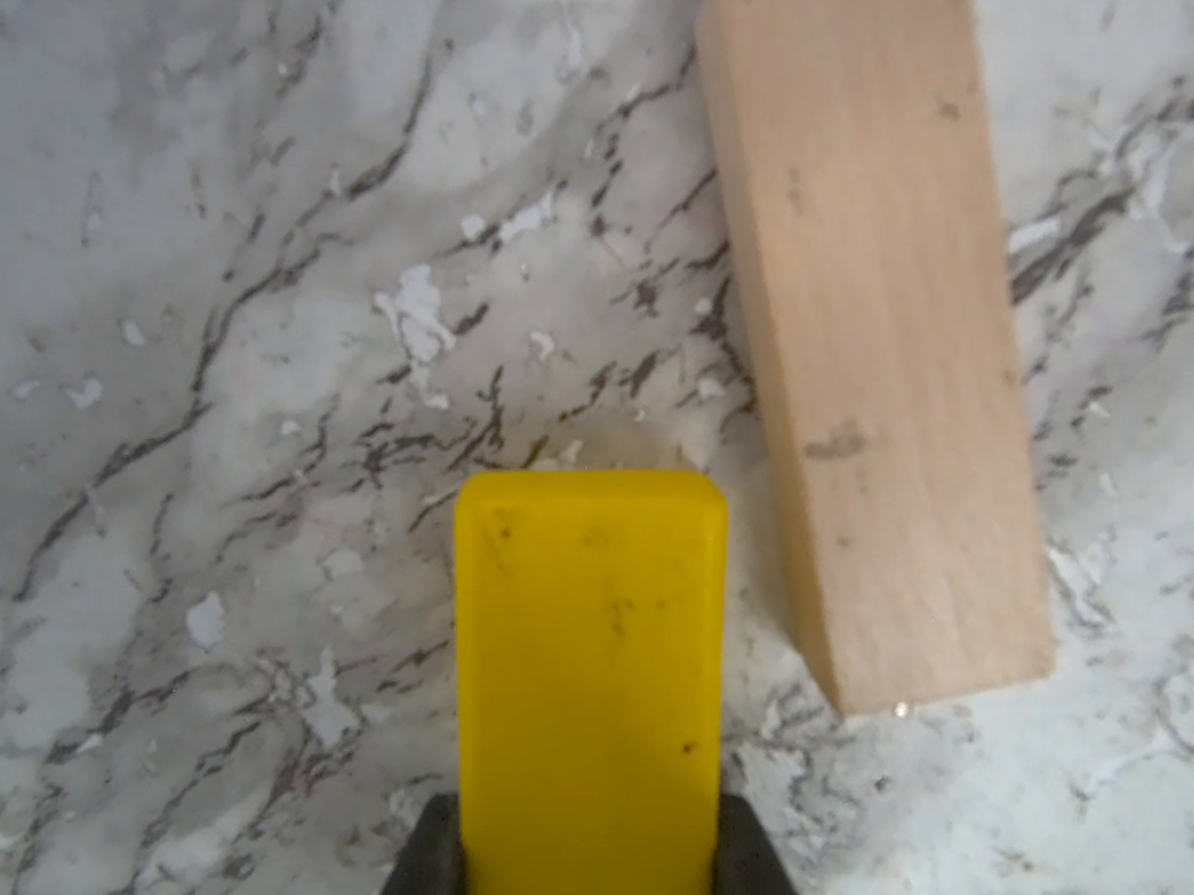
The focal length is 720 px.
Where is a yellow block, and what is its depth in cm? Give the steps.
Position in the image: (587, 553)
Edge pixels: (460, 759), (718, 759)
Span in the image = 718 - 460 = 258 px
True span: about 2.6 cm
Distance from the camera = focal length * true span / span in the image = 720 * 2.6 / 258 = 7.3 cm
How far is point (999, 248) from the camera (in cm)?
7.2
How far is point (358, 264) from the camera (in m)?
0.089
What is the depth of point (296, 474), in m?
0.093
